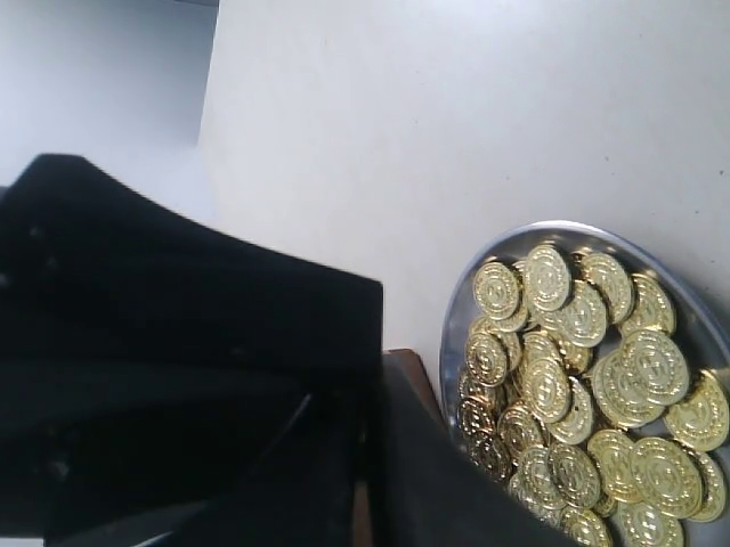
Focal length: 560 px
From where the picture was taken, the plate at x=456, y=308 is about 36 cm away.
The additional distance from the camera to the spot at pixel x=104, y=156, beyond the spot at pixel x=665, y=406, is 77 cm.
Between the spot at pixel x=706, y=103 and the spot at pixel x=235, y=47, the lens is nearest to the spot at pixel x=706, y=103.
